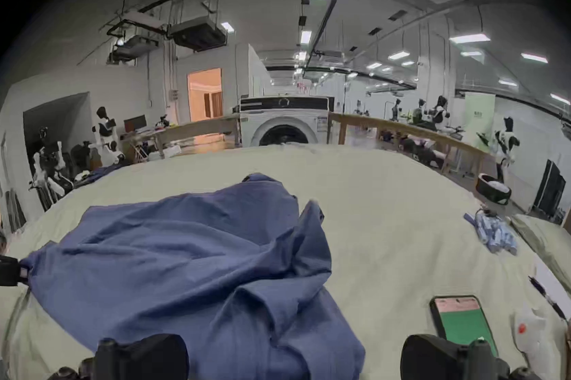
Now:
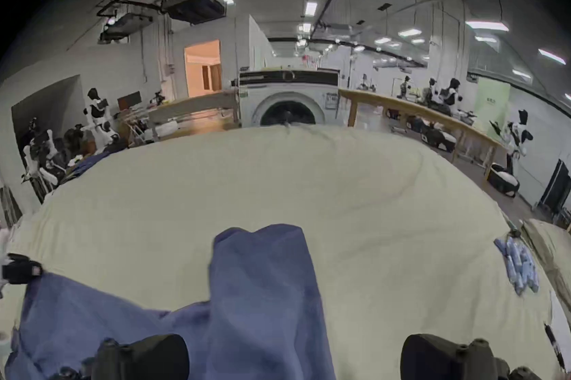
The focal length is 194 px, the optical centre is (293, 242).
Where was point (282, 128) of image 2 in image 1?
[277, 147]
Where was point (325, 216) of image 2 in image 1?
[306, 196]
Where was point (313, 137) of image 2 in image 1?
[303, 151]
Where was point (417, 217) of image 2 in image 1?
[385, 198]
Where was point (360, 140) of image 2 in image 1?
[343, 153]
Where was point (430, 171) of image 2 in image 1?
[406, 172]
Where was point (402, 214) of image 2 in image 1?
[372, 196]
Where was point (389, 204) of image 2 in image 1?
[361, 190]
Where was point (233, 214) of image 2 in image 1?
hidden
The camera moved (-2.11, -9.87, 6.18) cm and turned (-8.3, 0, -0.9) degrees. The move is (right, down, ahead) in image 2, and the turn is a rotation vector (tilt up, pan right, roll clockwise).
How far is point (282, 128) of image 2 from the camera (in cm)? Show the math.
In image 1: (277, 147)
Lens distortion: too large to triangulate
Depth ≈ 65.2 cm
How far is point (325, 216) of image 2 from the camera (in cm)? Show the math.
In image 1: (306, 196)
Lens distortion: small
Corrected for the turn = (306, 196) rotated by (8.3, 0, 0.9) degrees = (308, 165)
Shift in y = 165 - 216 = -51 px
Pixels from centre = 165 - 242 = -77 px
Depth = (focal length · move down - pixels from centre · move ahead) / shift = (194 · (-9.87) - (-77) · 6.18) / (-51) = (-1914.78 - (-475.86)) / (-51) = -1438.92 / (-51) = 28.2 cm
